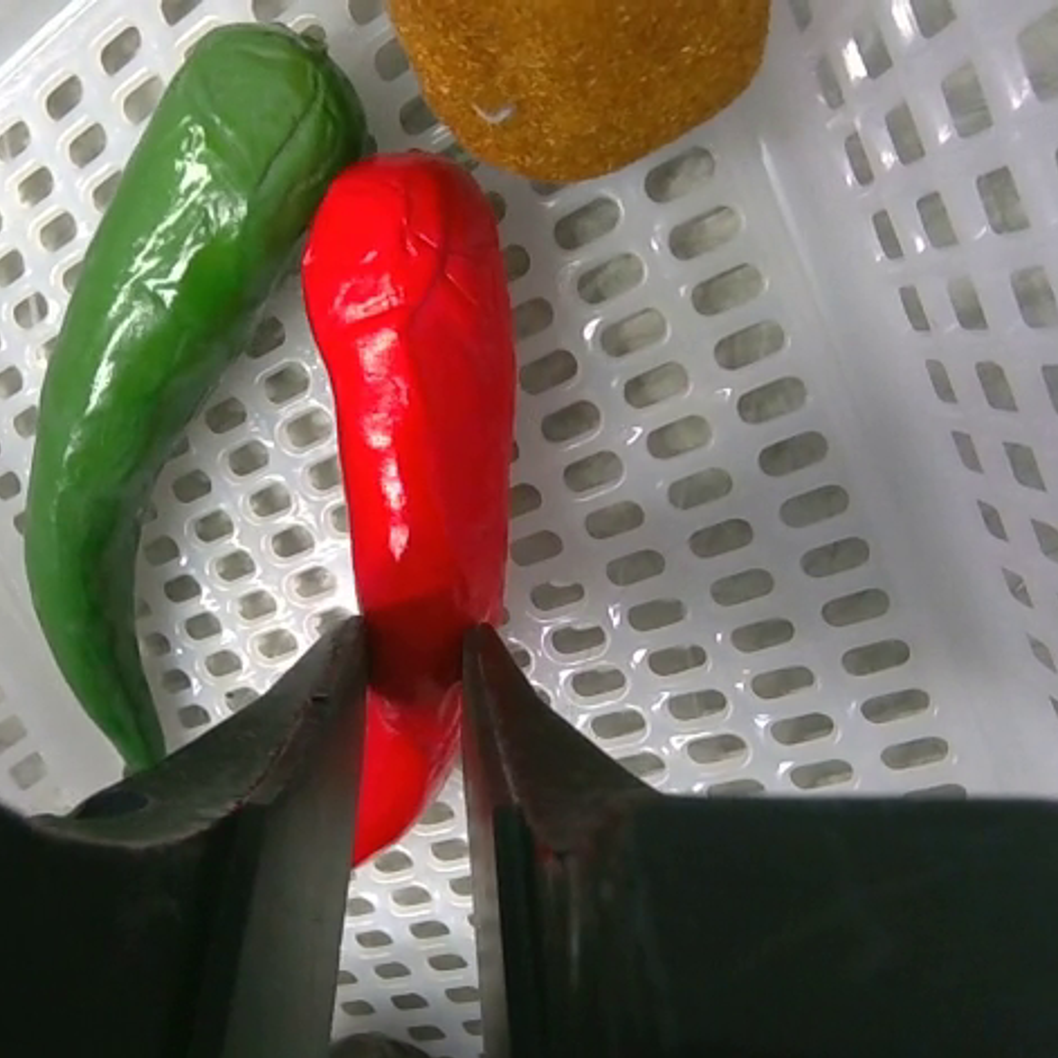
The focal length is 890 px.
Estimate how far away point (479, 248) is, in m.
0.12
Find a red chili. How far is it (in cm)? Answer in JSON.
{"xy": [405, 279], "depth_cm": 11.9}
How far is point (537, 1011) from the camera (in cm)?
5.9
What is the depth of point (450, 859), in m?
0.19
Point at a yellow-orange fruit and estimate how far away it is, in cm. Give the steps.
Position in the image: (558, 90)
Endpoints: (423, 90), (742, 90)
Size in pixels = 742 - 423 = 319 px
True size ≈ 3.6 cm
Distance = focal length * true size / size in pixels = 890 * 3.6 / 319 = 10.0 cm
